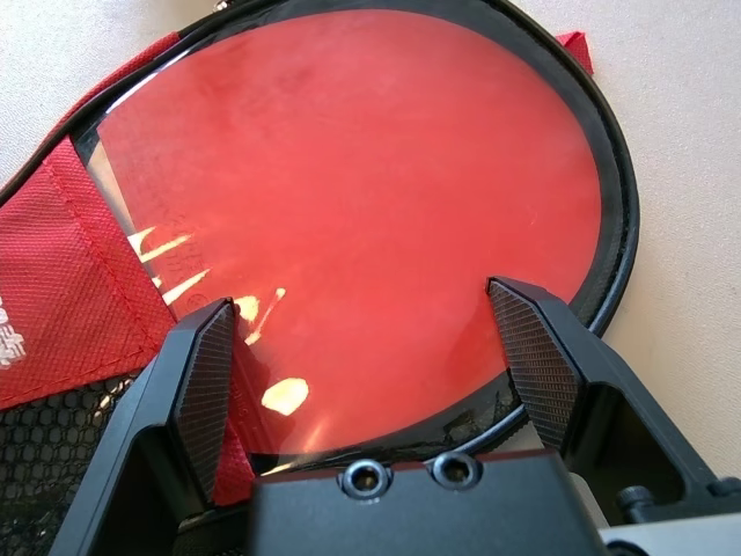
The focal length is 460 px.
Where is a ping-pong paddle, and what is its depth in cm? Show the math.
Pixel: (347, 220)
Edge pixels: (176, 313), (555, 94)
Size in pixels = √((555 - 176)² + (313 - 94)²) = 438 px
Physical size ≈ 13.7 cm
Depth = focal length × physical size / size in pixels = 460 × 13.7 / 438 = 14.4 cm
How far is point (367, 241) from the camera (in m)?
0.133
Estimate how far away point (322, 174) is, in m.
0.140
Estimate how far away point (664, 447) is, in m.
0.065
